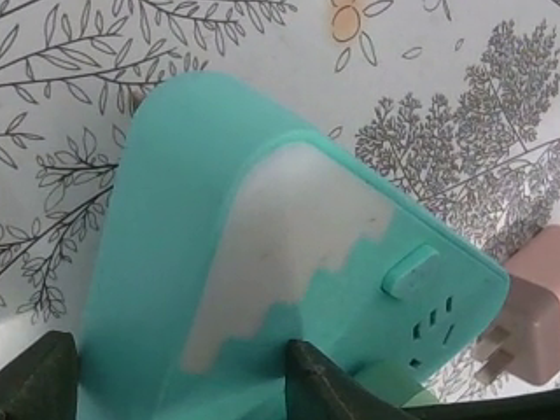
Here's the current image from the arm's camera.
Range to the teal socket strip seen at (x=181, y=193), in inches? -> about 5 inches
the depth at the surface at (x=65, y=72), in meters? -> about 0.14 meters
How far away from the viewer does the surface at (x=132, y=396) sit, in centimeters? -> about 13 centimeters
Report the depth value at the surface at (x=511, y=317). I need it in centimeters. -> about 25 centimeters
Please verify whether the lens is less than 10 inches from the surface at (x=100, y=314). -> yes
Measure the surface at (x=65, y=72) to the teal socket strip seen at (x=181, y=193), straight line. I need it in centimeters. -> about 4 centimeters
